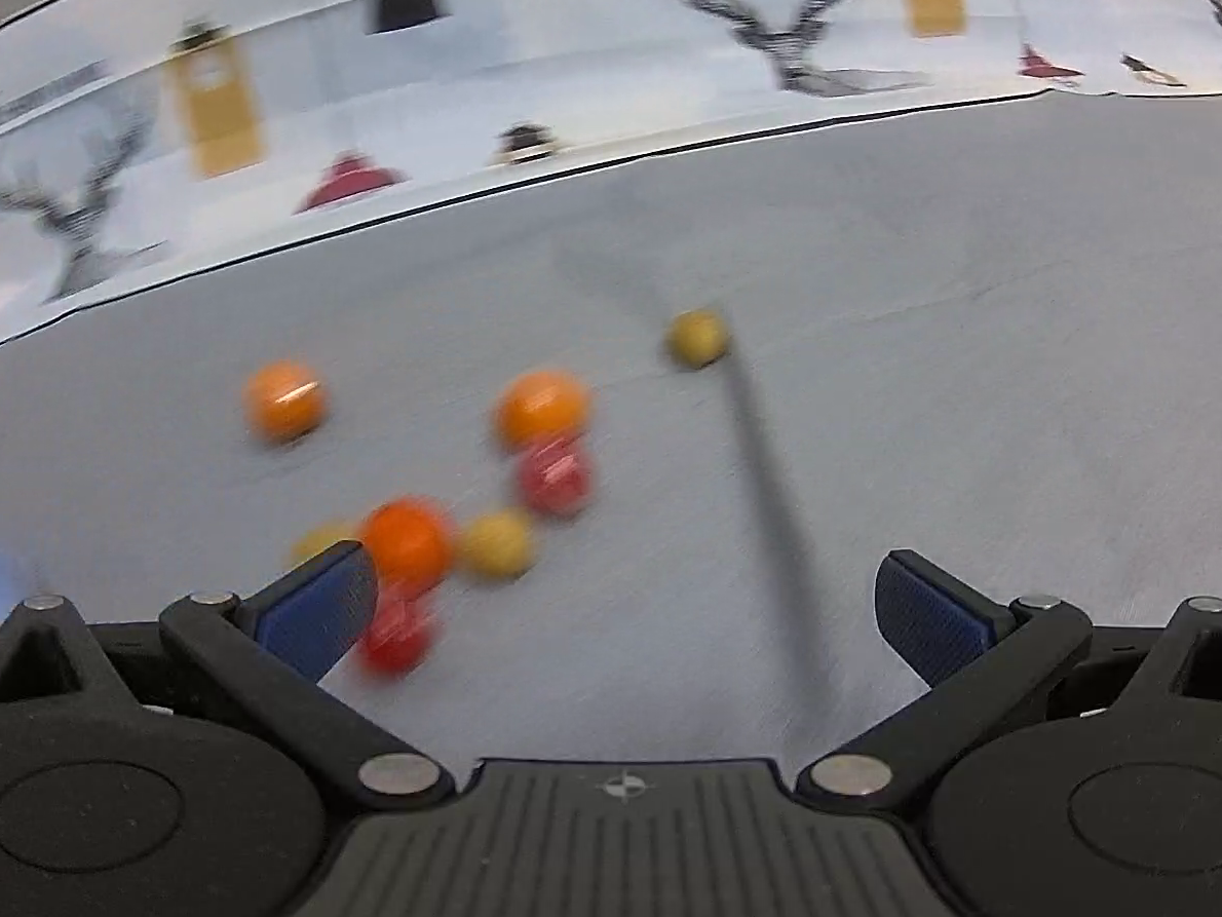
In the camera's image, would moving the yellow fruit at (495, 547) straight to the left head it toward the orange fruit at (284, 399)?
=> yes
Sliding the orange fruit at (284, 399) toward the yellow fruit at (495, 547)? Push it left or right, as the camera sees it?
=> right
